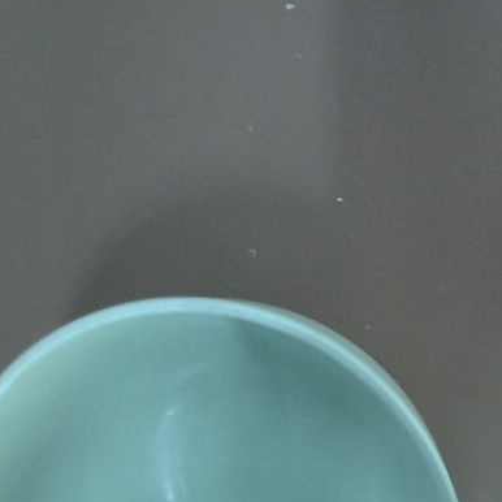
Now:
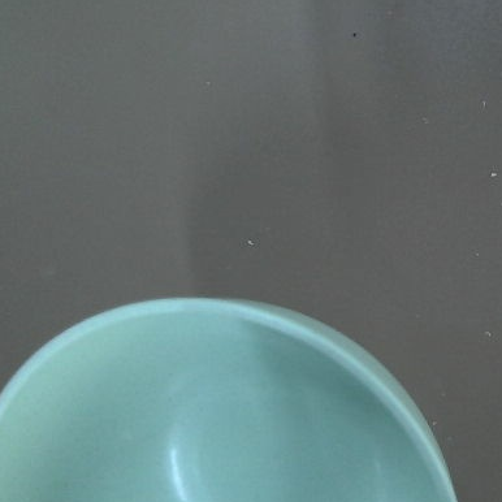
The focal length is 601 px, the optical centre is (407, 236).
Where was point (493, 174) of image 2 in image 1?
[288, 6]
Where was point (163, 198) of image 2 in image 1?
out of view
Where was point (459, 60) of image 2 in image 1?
out of view
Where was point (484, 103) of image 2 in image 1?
out of view
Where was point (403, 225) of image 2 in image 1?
[139, 68]
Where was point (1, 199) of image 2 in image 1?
out of view
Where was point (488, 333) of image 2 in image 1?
[251, 252]
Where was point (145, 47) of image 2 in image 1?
out of view
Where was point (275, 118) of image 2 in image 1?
out of view
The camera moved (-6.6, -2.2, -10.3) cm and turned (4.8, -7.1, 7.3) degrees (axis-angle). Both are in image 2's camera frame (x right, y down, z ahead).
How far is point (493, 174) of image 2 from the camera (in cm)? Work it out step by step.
In image 1: (288, 6)
Lens distortion: small
With the camera's turn undone = (288, 6) rotated by (-4.8, 7.1, -7.3) degrees = (342, 77)
Shift in x = 342 − 493 = -151 px
Pixels from centre = 342 − 407 = -65 px
Depth = (focal length × move right − pixels from centre × move ahead) ÷ shift = (601 × (-6.6) − (-65) × (-10.3)) ÷ (-151) = (-3966.6 − 669.5) ÷ (-151) = -4636.1 ÷ (-151) = 30.7 cm
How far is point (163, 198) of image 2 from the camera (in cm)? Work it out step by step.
In image 1: out of view, so can't triangulate
Estimated depth ≈ 33.5 cm
